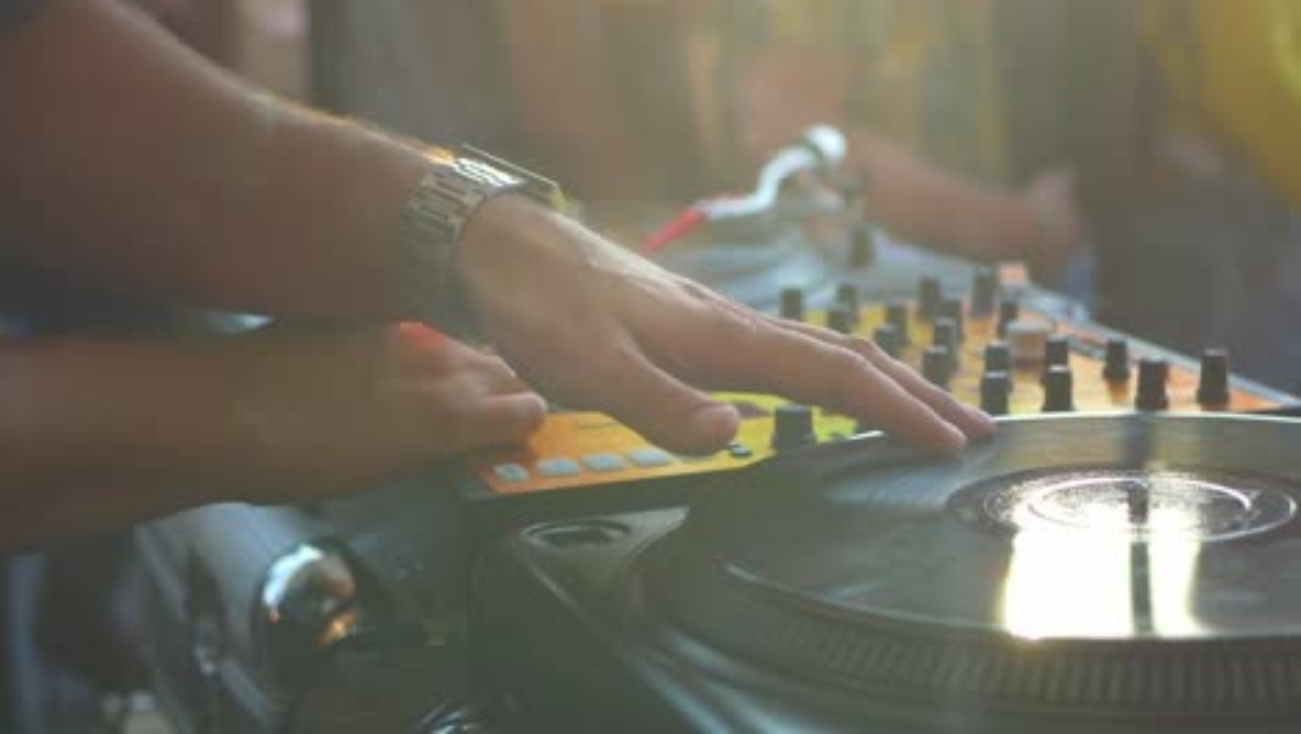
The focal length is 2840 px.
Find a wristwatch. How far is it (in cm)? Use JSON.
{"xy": [446, 229], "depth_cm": 101.0}
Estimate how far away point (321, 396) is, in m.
1.055
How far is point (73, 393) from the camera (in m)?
1.017
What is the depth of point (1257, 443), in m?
0.975
